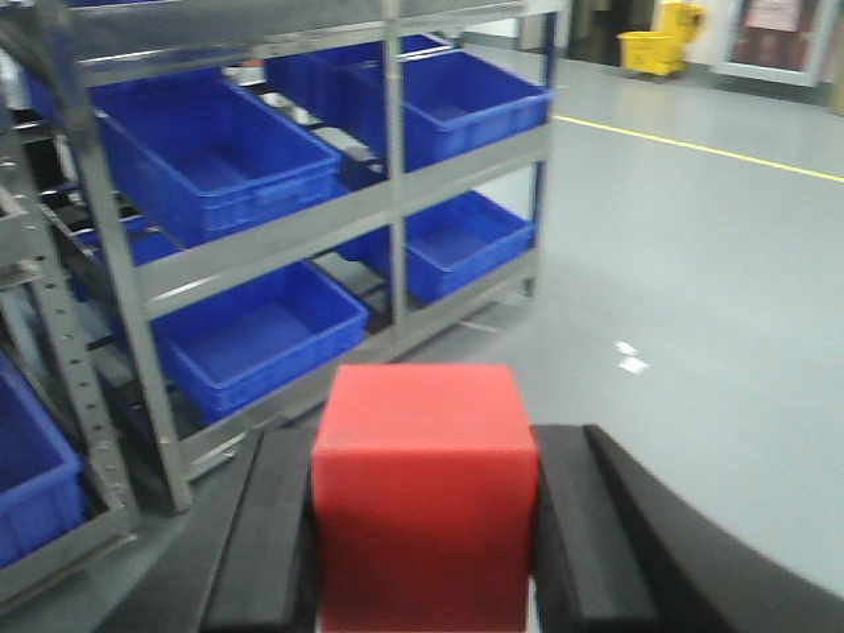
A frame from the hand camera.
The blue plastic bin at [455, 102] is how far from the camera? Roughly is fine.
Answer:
75 in
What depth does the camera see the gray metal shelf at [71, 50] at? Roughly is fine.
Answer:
36 in
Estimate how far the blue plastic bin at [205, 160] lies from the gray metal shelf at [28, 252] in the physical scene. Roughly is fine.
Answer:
25 in
